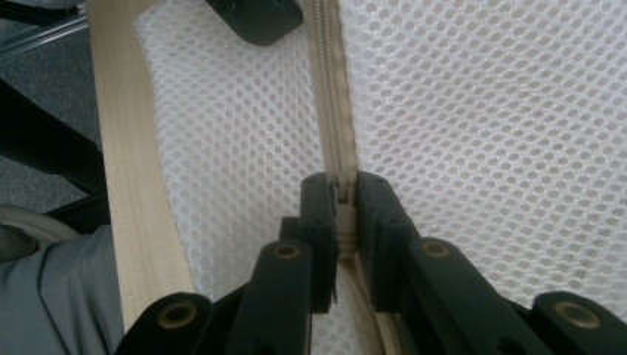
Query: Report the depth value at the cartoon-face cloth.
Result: Not in the image.
Query: How far is the zip from where the picture was taken?
Result: 103 mm.
Query: Taking depth into account, what's the distance between the surface at (497, 18) and the surface at (596, 148)?
Result: 60 mm.
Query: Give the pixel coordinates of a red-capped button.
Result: Red-capped button not visible.
Query: At what distance from the camera does the surface at (408, 305) appear?
Result: 67 mm.
